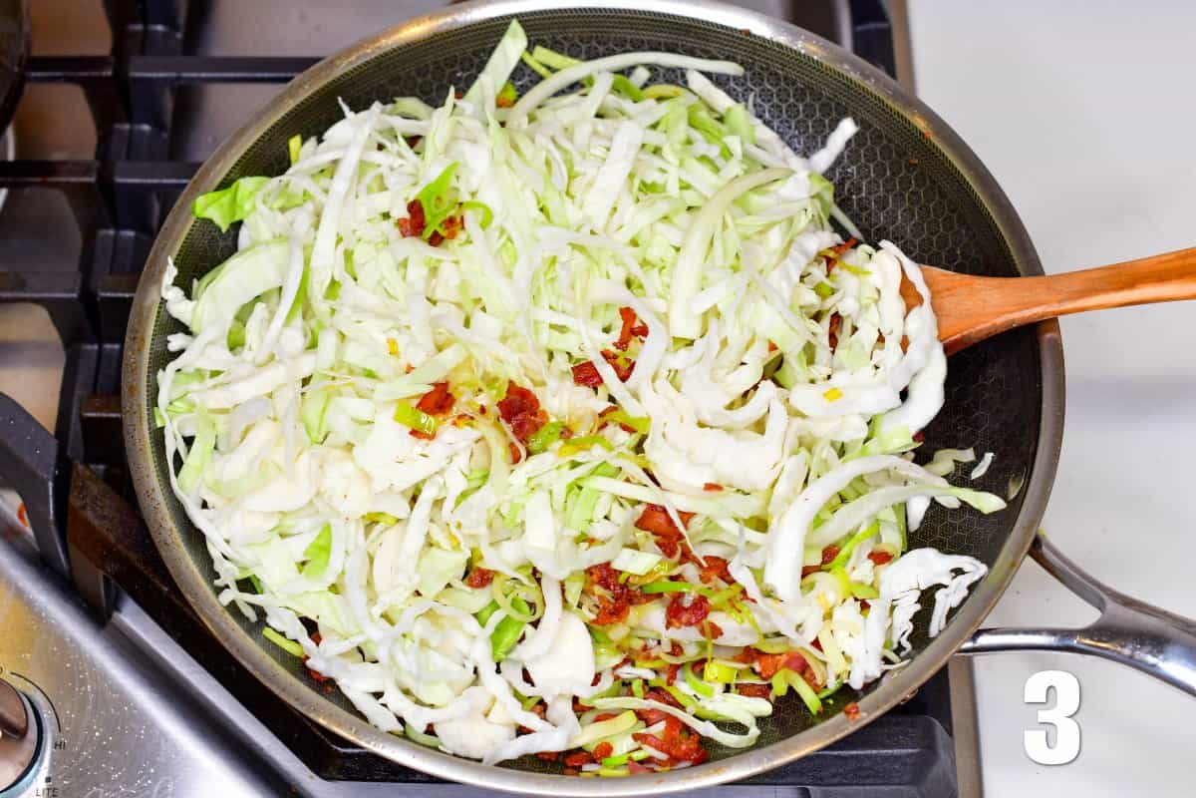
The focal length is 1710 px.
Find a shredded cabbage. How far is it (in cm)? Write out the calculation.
Position in the image: (562, 418)
Opposite edges: (167, 304), (999, 508)
Size in the image = sqrt((999 - 167)^2 + (508 - 304)^2) = 857 px
Actual size ≈ 28.5 cm
Distance = focal length * actual size / size in the image = 1710 * 28.5 / 857 = 56.9 cm
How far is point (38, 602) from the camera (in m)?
0.563
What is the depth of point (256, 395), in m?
0.576
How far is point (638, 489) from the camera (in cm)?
55.9
